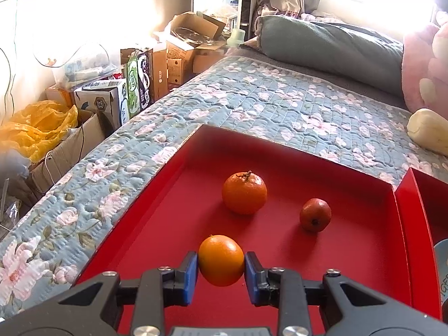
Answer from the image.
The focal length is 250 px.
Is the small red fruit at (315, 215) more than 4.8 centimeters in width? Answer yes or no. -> no
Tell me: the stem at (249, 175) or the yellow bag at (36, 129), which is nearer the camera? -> It's the stem.
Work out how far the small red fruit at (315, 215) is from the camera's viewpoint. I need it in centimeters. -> 21.6 centimeters.
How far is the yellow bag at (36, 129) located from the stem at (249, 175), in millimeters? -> 947 millimeters or so.
